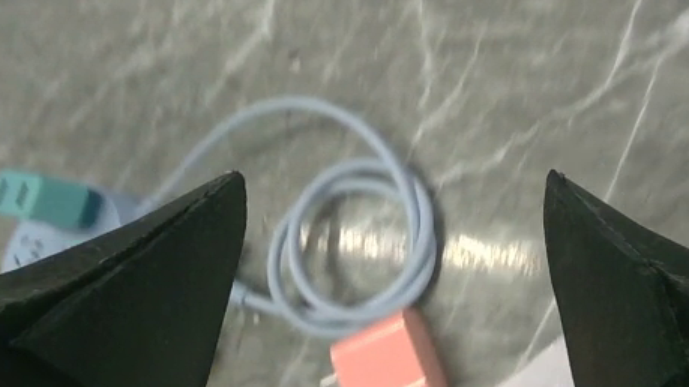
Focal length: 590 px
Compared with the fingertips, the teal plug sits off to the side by 0.211 m left.
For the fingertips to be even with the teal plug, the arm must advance 0.093 m.
